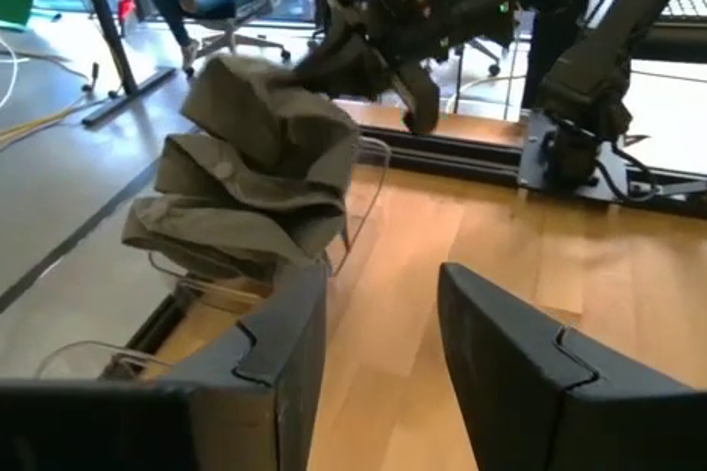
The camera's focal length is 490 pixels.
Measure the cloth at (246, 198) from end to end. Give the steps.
True size ≈ 18.5 cm
Edges: (207, 276), (302, 90)
Size in the image = sqrt((302 - 207)^2 + (276 - 90)^2) = 209 px
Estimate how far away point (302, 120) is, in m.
0.410
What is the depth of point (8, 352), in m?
1.608
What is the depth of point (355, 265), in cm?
56.0
